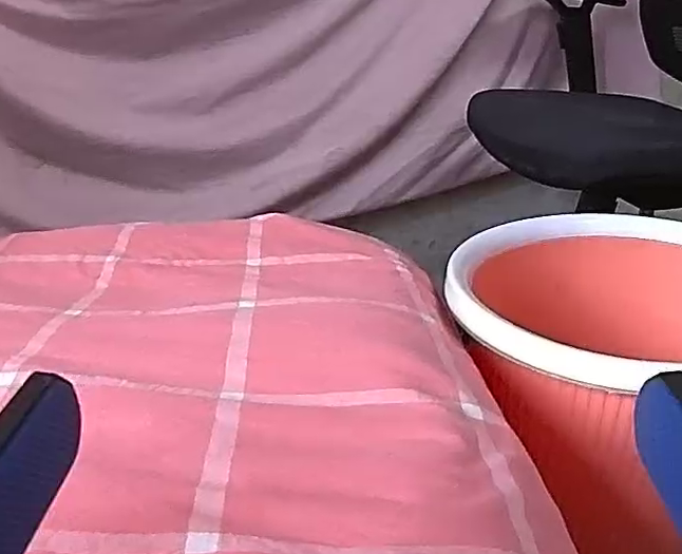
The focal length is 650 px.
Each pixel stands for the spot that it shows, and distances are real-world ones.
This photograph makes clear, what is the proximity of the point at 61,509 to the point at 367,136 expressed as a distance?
3.534 ft

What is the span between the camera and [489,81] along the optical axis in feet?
3.94

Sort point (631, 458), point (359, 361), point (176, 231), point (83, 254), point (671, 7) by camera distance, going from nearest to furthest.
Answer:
1. point (359, 361)
2. point (631, 458)
3. point (83, 254)
4. point (176, 231)
5. point (671, 7)

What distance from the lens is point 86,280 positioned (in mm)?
416

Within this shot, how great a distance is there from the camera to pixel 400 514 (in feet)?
0.66

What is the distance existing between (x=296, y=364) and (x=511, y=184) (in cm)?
116.4

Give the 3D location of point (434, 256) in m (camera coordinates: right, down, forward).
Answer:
(0.204, -0.043, 1.411)

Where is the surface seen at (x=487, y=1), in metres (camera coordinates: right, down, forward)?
(0.279, -0.518, 1.130)

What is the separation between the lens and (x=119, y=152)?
1.15 meters

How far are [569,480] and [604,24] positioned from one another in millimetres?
1062

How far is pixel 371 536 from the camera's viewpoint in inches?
7.37

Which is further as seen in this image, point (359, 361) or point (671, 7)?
point (671, 7)

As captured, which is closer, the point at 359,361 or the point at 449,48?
the point at 359,361

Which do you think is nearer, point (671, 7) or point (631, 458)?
point (631, 458)

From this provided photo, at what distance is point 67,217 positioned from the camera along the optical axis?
1183 mm

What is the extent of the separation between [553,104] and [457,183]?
335mm

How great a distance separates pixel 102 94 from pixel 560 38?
87.6 centimetres

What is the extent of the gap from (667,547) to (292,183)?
0.96 m

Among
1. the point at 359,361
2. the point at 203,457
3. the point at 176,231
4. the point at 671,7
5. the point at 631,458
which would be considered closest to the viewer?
the point at 203,457

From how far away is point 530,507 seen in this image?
218 mm

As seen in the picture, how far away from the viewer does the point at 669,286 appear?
0.52 meters

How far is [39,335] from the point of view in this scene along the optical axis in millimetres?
318

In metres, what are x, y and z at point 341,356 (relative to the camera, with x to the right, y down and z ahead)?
(0.000, 0.037, 0.306)
